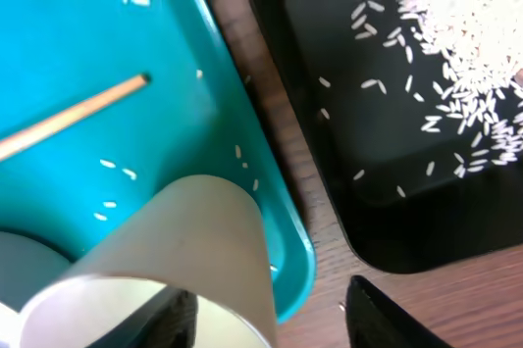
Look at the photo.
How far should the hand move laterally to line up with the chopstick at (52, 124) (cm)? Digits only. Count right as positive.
-10.0
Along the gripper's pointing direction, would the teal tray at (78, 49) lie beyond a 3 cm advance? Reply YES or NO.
YES
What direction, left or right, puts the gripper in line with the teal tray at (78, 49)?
left
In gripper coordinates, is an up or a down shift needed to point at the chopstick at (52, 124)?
up
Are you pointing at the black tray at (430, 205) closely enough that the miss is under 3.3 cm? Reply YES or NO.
NO
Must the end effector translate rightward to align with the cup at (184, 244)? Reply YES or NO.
NO
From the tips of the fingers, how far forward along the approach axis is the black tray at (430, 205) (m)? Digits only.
0.064
